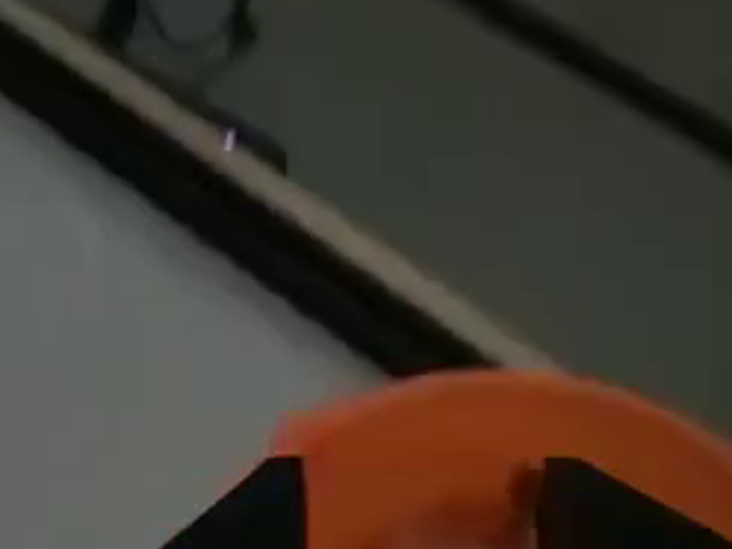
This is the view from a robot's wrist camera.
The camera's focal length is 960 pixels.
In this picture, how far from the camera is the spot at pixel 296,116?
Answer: Estimated at 1.48 m.
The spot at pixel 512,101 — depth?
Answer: The depth is 1.54 m.
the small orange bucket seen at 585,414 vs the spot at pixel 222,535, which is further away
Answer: The small orange bucket seen at 585,414 is deeper.
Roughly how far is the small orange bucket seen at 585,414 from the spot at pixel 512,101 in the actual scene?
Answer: About 1.37 m apart.
